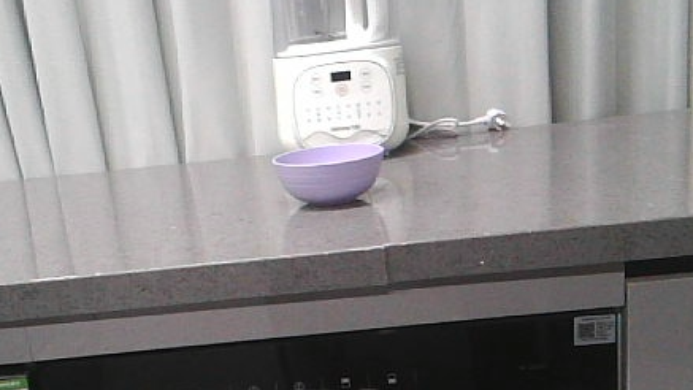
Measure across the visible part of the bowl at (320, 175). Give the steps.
True size: about 11.4 cm
Endpoints: (279, 179), (377, 171)
Size in the image = sqrt((377 - 279)^2 + (179 - 171)^2) = 98 px
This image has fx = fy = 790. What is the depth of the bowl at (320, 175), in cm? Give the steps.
Distance = focal length * true size / size in the image = 790 * 11.4 / 98 = 91.9 cm
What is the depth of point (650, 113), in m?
1.303
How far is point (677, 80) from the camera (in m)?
1.317
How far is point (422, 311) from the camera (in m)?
0.776
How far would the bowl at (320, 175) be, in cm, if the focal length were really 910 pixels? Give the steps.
Distance = focal length * true size / size in the image = 910 * 11.4 / 98 = 105.9 cm
